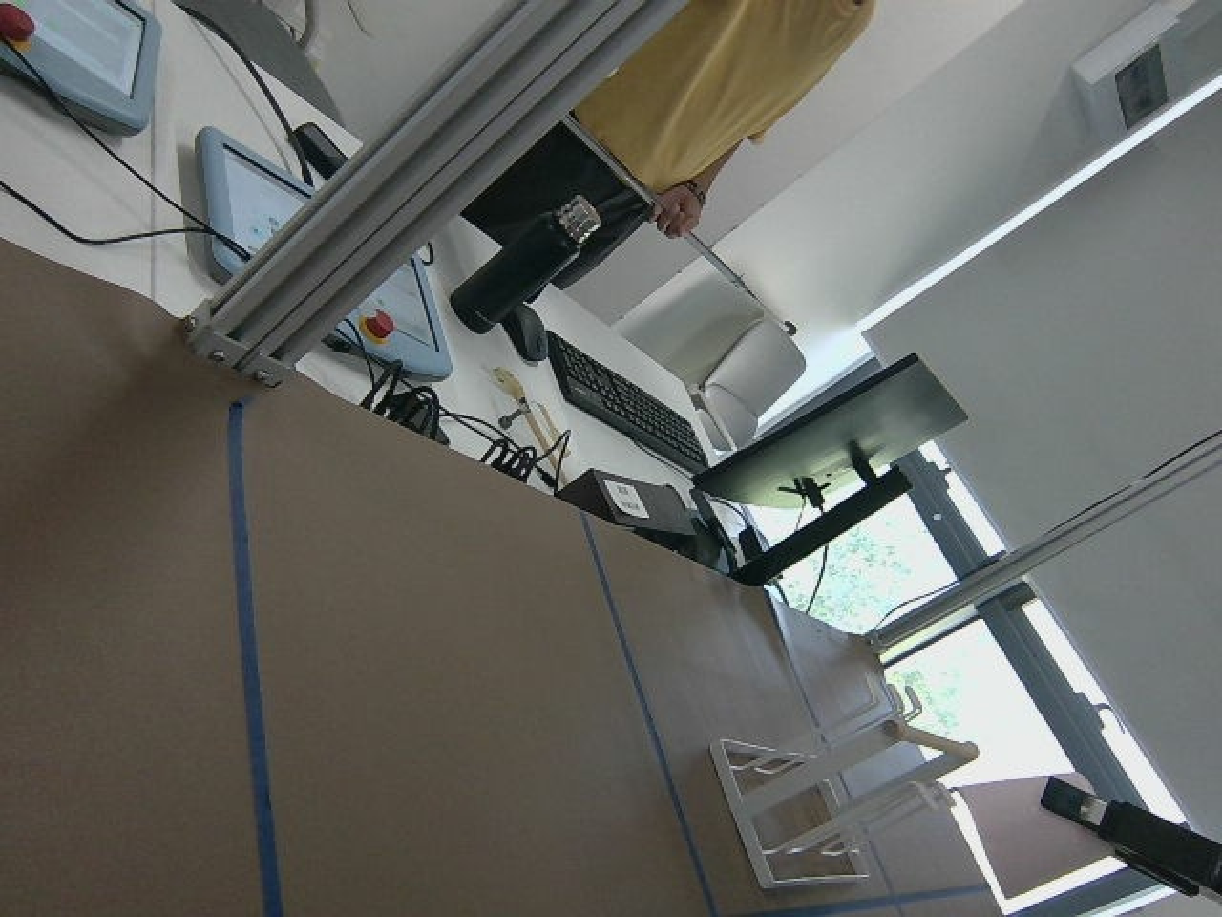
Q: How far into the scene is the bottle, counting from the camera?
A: 117 cm
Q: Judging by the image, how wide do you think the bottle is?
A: 7 cm
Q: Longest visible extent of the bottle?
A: 23 cm
